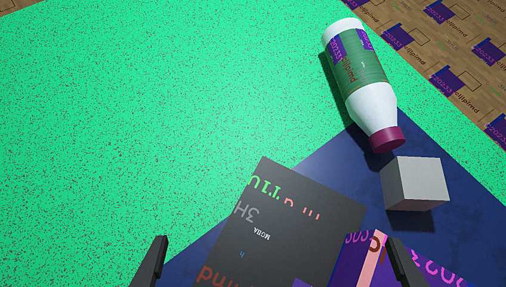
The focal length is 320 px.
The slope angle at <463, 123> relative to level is 0°.
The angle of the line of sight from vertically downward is 25°.
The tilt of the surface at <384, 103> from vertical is 70°.
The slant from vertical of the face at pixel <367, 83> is 68°.
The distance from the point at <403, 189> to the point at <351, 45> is 15 centimeters.
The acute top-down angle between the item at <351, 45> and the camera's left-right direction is 78°.
